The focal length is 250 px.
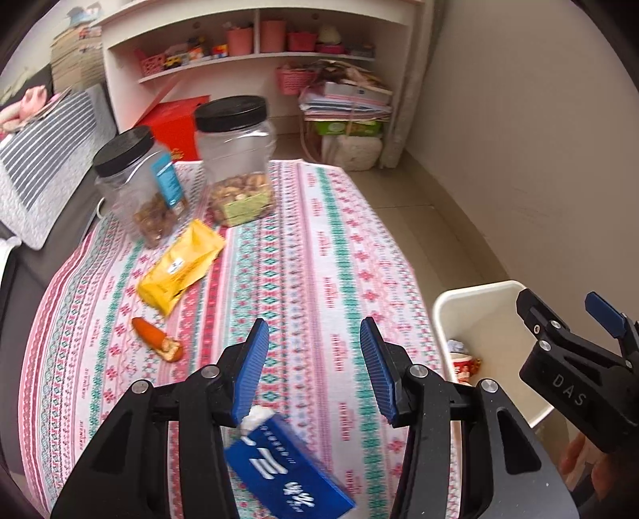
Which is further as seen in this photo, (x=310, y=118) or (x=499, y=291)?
(x=310, y=118)

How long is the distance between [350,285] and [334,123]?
2.267ft

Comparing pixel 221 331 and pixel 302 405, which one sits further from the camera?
pixel 221 331

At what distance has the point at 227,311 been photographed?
0.849ft

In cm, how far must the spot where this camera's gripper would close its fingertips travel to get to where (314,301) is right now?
14.1

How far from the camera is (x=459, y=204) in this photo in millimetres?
702

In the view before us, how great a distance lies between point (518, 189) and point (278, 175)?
0.606 meters

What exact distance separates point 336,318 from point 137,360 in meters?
0.234

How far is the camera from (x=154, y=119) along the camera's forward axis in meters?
0.633

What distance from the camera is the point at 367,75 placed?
2.163 feet

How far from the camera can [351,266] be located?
0.996ft

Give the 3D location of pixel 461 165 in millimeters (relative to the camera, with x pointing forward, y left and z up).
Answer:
(652, -480, 324)

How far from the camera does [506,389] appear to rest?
30.9cm

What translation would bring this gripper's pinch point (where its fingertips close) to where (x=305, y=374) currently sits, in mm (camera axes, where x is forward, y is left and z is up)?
(91, 9, -72)

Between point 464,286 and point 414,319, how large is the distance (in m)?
0.476

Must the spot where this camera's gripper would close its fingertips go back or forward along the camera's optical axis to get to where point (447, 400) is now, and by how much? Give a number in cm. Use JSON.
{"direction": "back", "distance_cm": 7.3}

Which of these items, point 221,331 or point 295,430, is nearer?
point 295,430

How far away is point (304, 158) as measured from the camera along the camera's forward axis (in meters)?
0.948

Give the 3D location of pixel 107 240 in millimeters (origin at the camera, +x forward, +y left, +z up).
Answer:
(322, 373, 42)

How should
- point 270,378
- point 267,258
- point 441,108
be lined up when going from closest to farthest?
point 270,378 < point 267,258 < point 441,108

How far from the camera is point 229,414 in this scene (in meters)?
0.059

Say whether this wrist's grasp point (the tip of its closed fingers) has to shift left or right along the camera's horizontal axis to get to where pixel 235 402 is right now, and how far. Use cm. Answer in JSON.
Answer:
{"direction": "left", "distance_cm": 2.4}

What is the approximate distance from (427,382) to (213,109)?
0.317 m

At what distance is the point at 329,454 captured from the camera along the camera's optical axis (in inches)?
6.87

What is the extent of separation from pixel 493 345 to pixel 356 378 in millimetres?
336

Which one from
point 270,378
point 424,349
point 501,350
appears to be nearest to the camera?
point 270,378

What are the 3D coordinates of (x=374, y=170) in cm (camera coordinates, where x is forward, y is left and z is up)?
(92.4, -24.1, 38.0)
